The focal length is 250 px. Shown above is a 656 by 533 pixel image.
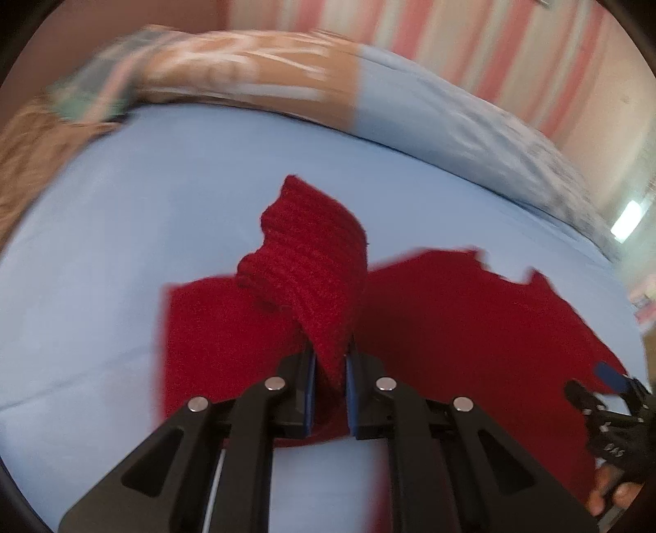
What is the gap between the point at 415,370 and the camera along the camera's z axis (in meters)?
0.186

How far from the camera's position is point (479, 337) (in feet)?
0.716

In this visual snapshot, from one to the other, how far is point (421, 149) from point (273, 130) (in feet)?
0.946

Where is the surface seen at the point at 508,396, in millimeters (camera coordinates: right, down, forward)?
(181, 128, 182)

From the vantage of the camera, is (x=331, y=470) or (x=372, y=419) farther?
(x=331, y=470)

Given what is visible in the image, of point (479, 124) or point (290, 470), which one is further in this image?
point (479, 124)

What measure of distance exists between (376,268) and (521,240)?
0.345 metres

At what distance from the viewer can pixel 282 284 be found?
0.131m

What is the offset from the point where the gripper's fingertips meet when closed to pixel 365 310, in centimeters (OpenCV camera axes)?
(3.3, 0.1, 8.8)

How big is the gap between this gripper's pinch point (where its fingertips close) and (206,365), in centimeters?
9.6

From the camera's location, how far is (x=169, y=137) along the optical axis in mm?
348

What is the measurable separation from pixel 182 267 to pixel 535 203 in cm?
71.0

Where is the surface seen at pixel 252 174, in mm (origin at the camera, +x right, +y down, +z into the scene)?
(-103, -130, 318)

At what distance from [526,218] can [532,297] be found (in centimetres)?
28.1

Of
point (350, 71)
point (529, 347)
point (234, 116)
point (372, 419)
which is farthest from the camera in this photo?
point (234, 116)

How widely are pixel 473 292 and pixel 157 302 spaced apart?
12.75 inches

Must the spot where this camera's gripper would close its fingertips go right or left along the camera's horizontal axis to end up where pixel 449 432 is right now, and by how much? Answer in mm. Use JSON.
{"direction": "right", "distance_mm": 37}

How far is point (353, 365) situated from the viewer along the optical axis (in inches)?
3.53

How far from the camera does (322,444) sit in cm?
15.0

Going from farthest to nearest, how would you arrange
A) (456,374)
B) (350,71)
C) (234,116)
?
(234,116)
(350,71)
(456,374)

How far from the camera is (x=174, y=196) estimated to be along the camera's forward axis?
10.44 inches

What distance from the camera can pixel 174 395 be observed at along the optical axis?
142 millimetres

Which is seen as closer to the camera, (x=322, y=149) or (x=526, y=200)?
(x=322, y=149)

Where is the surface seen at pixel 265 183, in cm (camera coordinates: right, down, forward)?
(-8.1, -11.2, 31.1)

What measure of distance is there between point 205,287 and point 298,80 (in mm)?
415

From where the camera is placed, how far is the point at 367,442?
0.156 metres

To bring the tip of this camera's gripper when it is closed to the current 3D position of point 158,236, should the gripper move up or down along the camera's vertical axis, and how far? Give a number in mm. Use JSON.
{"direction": "up", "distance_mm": 70}
